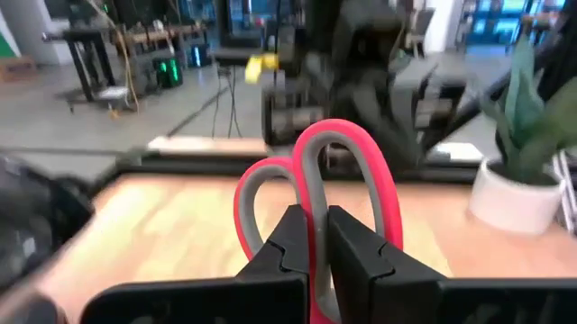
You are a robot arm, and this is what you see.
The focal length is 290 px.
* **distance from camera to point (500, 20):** 433.9 centimeters
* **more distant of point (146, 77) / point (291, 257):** point (146, 77)
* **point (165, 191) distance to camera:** 50.5 centimeters
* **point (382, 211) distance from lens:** 9.0 centimeters
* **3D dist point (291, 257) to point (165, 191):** 49.1 centimeters
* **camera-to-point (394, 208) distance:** 9.0 centimeters
